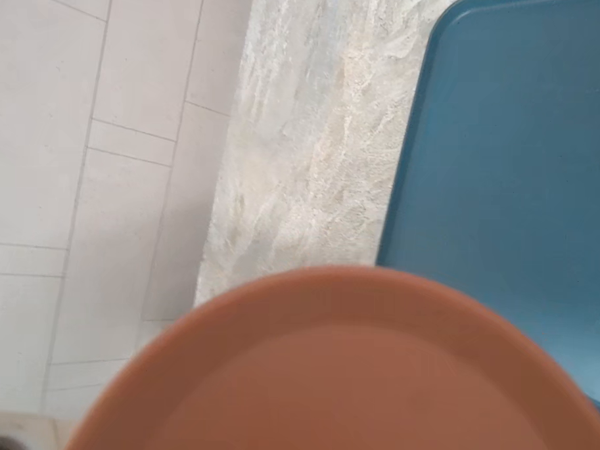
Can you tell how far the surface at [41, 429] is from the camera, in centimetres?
13.1 centimetres.
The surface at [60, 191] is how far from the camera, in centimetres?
62.5 centimetres.
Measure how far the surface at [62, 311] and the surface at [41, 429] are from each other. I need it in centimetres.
59.4 centimetres.
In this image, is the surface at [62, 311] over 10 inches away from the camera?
Yep.
